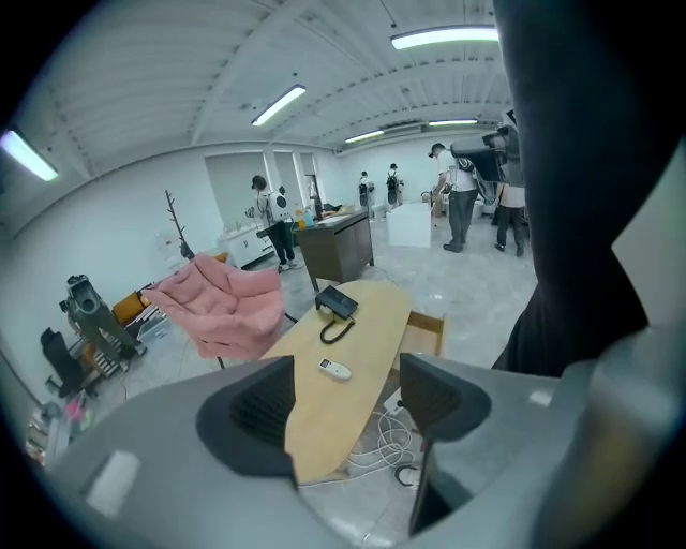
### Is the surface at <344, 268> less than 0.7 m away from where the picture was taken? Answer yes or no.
No.

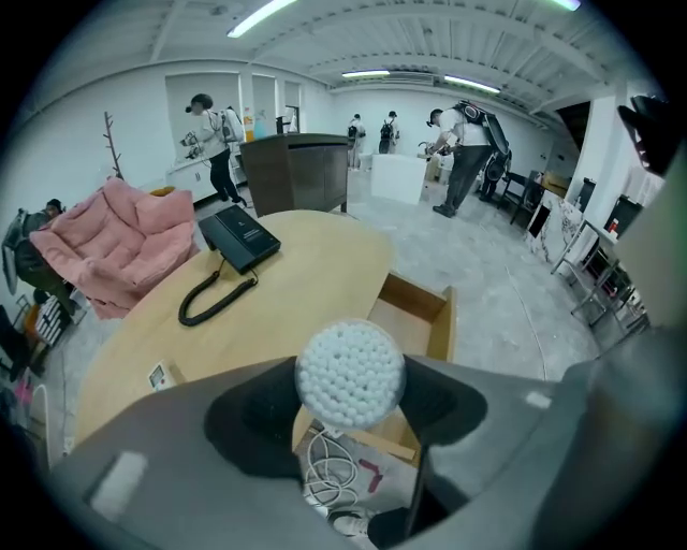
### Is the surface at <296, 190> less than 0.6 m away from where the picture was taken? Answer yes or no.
No.

